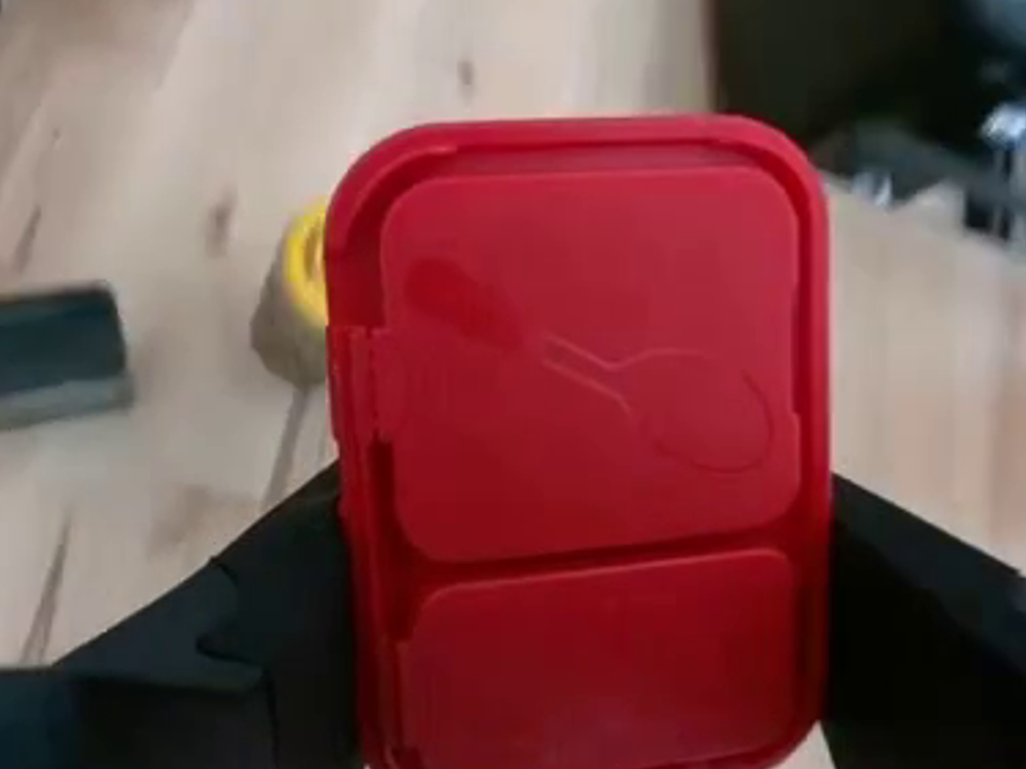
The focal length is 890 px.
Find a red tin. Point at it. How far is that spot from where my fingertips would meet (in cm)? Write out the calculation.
Where the fingertips would meet: pixel (591, 495), depth ~ 10.9 cm
Red tin: pixel (584, 461), depth ~ 8.1 cm
Ahead = object depth - fingertip depth = 8.1 - 10.9 = -2.8 cm
Right of the fingertips ~ -0.3 cm
Down from the fingertips ~ -0.8 cm
Total distance = sqrt(ahead**2 + right**2 + down**2) = sqrt((-2.8)**2 + (-0.3)**2 + (-0.8)**2) = 2.9 cm
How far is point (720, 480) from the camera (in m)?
0.084
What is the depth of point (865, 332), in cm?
30.9
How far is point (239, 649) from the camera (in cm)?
6.1
